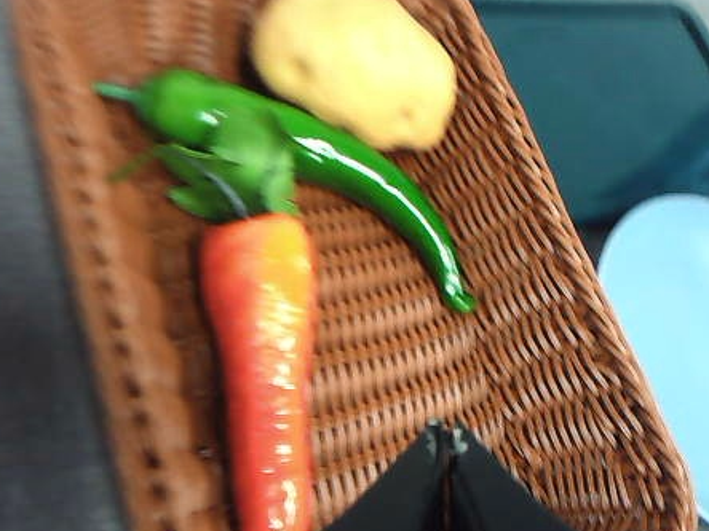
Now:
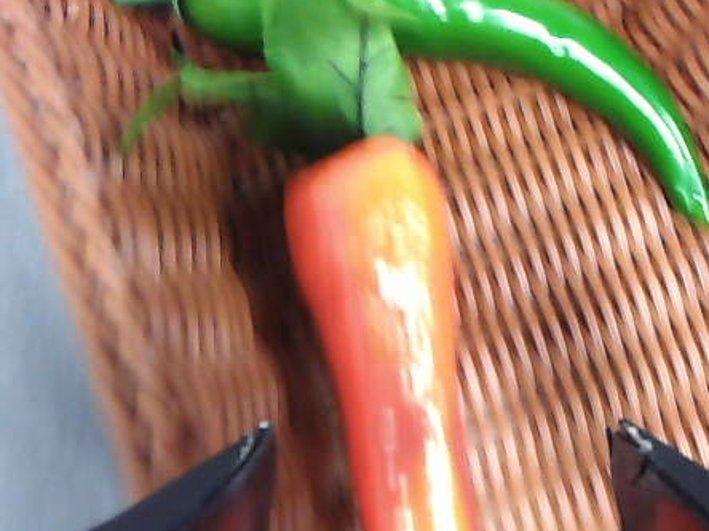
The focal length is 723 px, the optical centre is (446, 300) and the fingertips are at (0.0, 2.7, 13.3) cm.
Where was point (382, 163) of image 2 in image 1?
[279, 229]
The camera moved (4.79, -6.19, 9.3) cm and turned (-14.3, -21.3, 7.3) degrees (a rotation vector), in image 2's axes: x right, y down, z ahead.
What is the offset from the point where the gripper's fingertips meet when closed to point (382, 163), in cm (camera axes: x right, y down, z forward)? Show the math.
Match in image 1: (279, 229)
Lens distortion: small
Without the rotation = (279, 229) rotated by (14.3, 21.3, -7.3) degrees = (530, 45)
Parallax in x = 530 - 382 = 148 px
Pixels from centre = 530 - 446 = 84 px
Depth = (focal length · move right - pixels from centre · move ahead) / parallax = (723 · 4.79 - 84 · 9.3) / 148 = (3463.17 - 781.2) / 148 = 2681.97 / 148 = 18.1 cm
Right of the camera = (x - centre x) · depth / focal length = (382 - 446) · 18.1 / 723 = -1.6 cm
Down from the camera = (y - centre y) · depth / focal length = (163 - 300) · 18.1 / 723 = -3.4 cm
From the fingertips = (right, down, depth) - fingertips = (-1.6, -3.4, 18.1) - (0.0, 2.7, 13.3) = (-1.6, -6.1, 4.8) cm
Between the fingers? no
